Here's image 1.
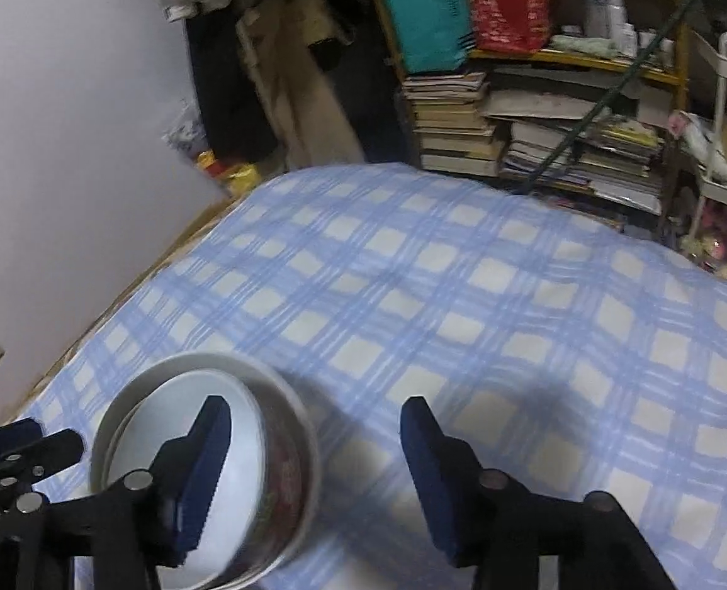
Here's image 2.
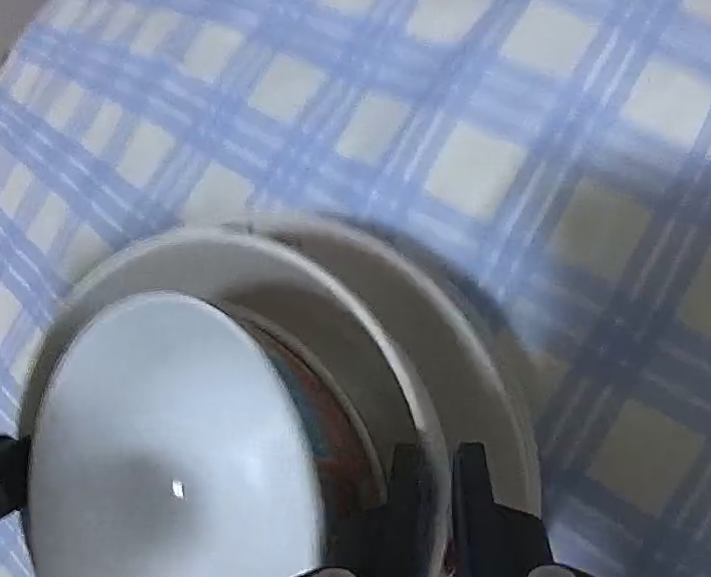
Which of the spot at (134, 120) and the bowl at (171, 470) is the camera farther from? the spot at (134, 120)
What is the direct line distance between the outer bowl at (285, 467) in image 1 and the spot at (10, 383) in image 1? 1.209 metres
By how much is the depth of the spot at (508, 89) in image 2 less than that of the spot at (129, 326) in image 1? 0.143 metres
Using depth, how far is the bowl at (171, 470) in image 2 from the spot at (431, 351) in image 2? 0.079 metres
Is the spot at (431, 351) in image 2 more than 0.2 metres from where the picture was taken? nope
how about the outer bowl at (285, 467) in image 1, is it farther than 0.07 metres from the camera yep
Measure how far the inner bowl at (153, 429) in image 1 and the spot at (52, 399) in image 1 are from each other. 0.259 metres
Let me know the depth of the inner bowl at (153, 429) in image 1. 0.181 metres
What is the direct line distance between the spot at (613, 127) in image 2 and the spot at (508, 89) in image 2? 0.041 metres
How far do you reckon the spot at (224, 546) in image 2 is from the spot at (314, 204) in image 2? 0.135 metres
